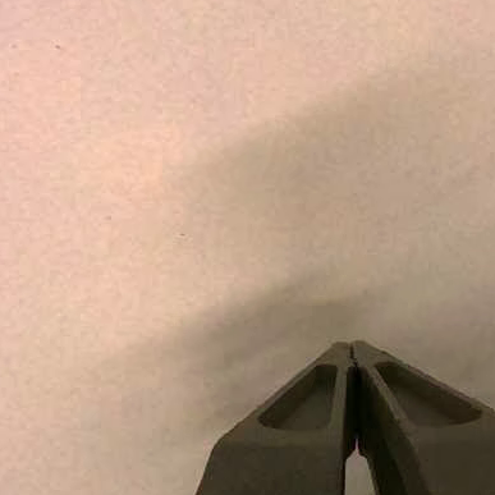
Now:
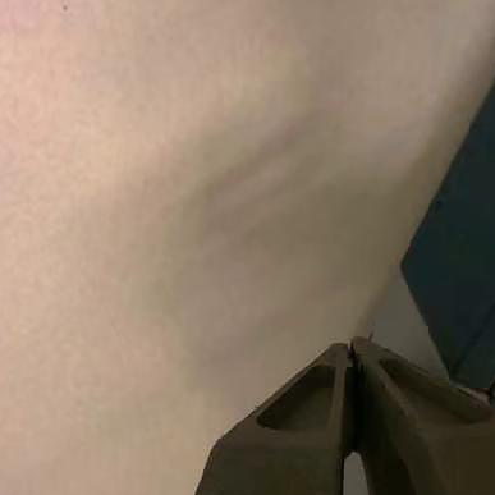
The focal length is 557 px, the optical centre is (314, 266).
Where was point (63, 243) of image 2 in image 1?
[142, 429]
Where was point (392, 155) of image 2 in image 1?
hidden
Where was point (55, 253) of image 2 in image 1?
[131, 437]
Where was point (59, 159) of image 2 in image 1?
[166, 355]
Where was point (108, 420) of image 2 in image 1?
out of view
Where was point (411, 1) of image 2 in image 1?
[483, 293]
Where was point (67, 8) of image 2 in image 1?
[214, 242]
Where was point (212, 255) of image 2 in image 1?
hidden
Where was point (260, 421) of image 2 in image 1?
on the gripper
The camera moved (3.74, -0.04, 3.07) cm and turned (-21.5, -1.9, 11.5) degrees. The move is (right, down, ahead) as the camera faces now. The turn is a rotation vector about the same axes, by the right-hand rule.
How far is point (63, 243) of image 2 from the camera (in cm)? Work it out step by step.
Same point in image 1: (142, 429)
Lens distortion: small
With the camera's turn undone = (142, 429) rotated by (21.5, 1.9, -11.5) degrees = (183, 244)
Shift in x = 183 - 63 = 120 px
Pixels from centre = 183 - 314 = -131 px
Depth = (focal length * move right - pixels from centre * move ahead) / shift = (557 * 3.74 - (-131) * 3.07) / 120 = (2083.18 - (-402.17)) / 120 = 2485.35 / 120 = 20.7 cm
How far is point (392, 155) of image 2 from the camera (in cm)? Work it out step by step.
Same point in image 1: hidden, so can't triangulate
Estimated depth ~ 19.5 cm
